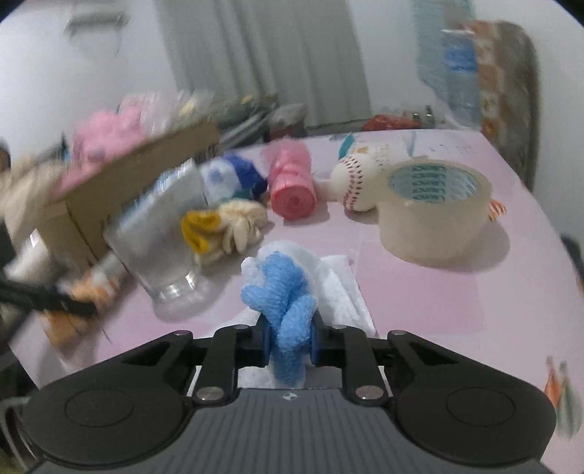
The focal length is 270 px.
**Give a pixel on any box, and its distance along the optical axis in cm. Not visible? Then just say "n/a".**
110,183, 26.0 centimetres

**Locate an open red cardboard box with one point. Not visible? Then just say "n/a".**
n/a

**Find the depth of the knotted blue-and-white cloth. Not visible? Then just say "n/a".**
12.8 centimetres

